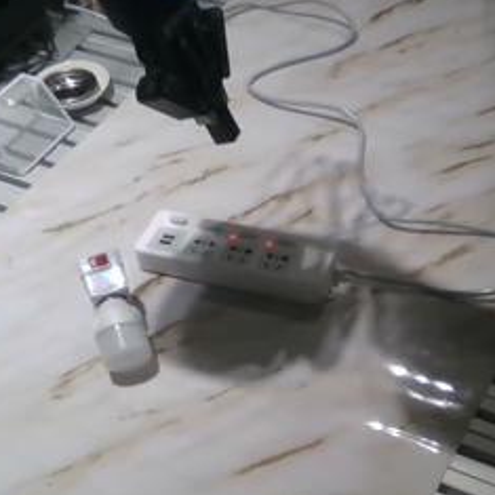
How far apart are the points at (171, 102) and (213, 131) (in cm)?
6.6
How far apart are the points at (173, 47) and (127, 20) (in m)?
0.04
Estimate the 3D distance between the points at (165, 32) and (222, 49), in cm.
7.4
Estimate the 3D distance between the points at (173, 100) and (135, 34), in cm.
5.6
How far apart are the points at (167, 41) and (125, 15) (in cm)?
4.0
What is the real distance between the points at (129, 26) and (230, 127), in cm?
13.4
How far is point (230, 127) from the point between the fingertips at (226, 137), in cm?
1.0
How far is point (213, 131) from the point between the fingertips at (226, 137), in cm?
2.5
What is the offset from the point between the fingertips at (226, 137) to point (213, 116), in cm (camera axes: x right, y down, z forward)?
-0.7, -1.2, -2.8
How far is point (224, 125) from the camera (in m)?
0.83
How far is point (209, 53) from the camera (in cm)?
80.6
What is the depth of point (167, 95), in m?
0.76
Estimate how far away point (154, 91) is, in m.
0.76
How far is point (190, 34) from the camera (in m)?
0.79
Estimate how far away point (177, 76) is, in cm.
78.7
